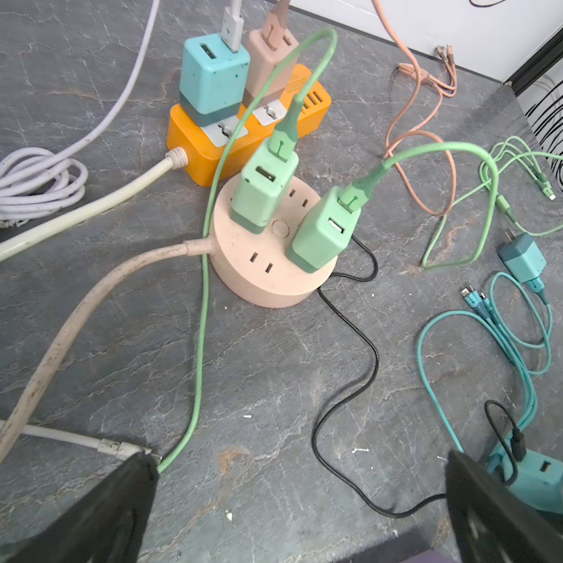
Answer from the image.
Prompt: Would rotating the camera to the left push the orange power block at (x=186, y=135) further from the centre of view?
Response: no

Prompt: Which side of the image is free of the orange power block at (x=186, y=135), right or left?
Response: right

